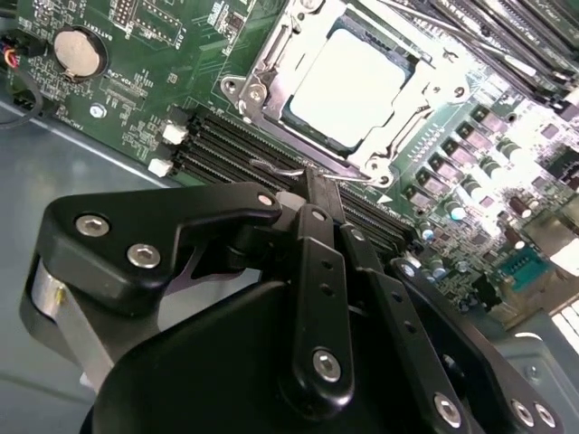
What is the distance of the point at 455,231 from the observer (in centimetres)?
21.7

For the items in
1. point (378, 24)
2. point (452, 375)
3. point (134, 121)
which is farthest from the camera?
point (134, 121)

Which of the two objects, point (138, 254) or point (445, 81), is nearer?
point (138, 254)

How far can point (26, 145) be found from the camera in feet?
0.546

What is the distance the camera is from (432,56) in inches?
6.39

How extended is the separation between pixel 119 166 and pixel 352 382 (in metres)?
0.171

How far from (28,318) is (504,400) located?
111 mm

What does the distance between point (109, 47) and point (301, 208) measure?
125 millimetres

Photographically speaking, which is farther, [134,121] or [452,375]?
[134,121]

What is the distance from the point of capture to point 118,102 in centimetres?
18.1

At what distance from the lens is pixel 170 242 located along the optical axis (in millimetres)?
81

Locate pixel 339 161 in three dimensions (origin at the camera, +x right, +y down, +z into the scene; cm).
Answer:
(2.7, -2.8, 19.0)

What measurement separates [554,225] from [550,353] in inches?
2.73

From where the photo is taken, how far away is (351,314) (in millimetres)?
94

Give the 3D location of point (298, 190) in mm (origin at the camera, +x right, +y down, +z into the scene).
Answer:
(4, -10, 154)

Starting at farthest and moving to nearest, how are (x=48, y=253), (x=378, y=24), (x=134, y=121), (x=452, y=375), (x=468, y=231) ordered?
(x=468, y=231)
(x=134, y=121)
(x=378, y=24)
(x=452, y=375)
(x=48, y=253)

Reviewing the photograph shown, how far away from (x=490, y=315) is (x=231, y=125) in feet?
0.630

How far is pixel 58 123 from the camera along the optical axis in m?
0.186

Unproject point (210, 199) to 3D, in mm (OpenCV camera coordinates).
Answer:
(-22, -4, 102)

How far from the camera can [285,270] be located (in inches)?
3.94

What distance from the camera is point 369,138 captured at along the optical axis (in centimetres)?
18.0

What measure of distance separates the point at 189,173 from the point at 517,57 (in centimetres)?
16.9

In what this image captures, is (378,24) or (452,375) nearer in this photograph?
(452,375)
